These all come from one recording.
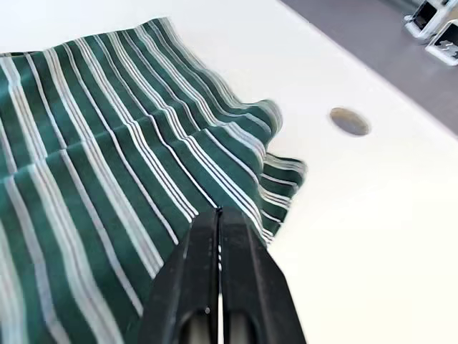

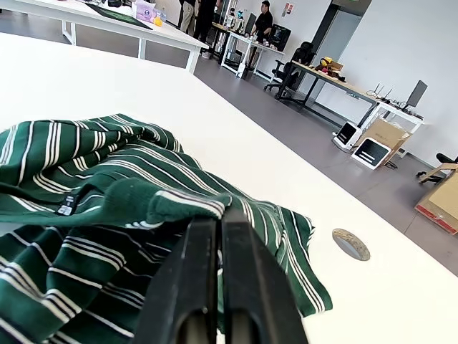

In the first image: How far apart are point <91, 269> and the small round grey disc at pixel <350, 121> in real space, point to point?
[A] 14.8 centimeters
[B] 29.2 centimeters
[B]

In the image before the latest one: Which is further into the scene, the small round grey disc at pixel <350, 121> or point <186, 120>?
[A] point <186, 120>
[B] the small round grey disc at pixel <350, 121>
[B]

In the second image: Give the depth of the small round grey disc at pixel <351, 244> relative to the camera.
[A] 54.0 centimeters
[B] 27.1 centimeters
[B]

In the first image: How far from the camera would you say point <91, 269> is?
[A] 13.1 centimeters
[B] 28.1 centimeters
[A]

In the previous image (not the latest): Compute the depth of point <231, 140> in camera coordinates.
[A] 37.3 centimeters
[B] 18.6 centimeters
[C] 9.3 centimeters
[B]

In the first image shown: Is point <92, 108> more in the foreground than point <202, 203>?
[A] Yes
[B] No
[B]

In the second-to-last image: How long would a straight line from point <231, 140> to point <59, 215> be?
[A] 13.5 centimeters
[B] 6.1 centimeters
[A]

